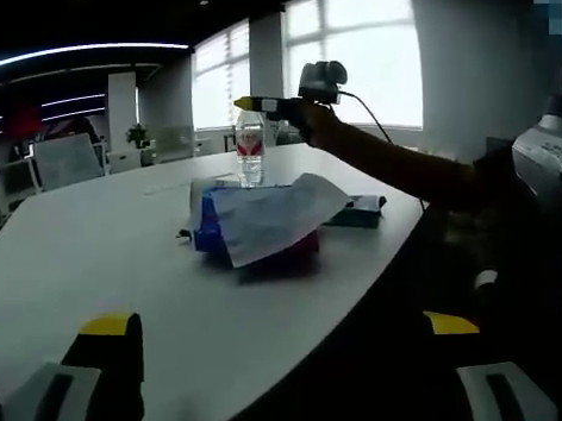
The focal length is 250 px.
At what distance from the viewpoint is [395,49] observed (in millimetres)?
1989

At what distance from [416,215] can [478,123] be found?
6.953 ft

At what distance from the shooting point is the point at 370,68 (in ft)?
7.405

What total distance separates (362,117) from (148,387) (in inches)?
111.87

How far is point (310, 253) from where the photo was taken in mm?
289

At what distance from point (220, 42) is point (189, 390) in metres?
4.821

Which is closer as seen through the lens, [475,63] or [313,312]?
[313,312]

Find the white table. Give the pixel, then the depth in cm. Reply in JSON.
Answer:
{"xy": [87, 243], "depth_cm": 31.4}

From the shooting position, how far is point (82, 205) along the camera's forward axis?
0.519m

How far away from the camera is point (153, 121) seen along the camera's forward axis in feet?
17.669

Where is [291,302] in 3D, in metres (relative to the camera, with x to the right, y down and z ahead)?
(0.008, 0.080, 0.208)

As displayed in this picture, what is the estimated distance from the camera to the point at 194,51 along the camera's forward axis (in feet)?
13.636

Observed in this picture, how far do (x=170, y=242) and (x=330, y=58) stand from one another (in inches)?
117.09

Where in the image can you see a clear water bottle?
[250,151]

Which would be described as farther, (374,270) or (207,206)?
(207,206)

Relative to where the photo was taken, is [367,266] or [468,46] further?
[468,46]

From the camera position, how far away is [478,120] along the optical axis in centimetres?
162.6

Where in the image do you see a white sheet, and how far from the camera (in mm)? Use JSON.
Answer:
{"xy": [272, 213], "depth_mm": 268}

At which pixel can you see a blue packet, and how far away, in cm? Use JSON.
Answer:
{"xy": [214, 228], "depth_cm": 26.7}

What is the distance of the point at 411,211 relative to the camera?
0.400 metres

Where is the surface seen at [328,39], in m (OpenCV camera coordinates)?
(0.557, -2.035, 2.474)
